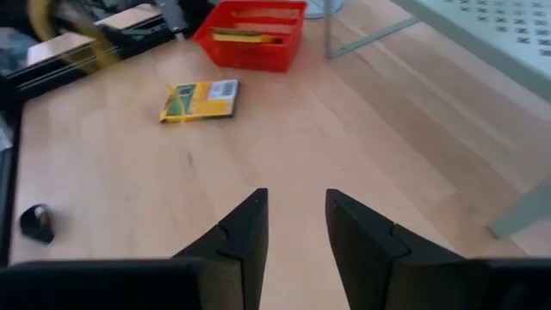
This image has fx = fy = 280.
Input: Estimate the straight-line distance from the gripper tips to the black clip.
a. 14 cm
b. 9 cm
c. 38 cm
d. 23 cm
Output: c. 38 cm
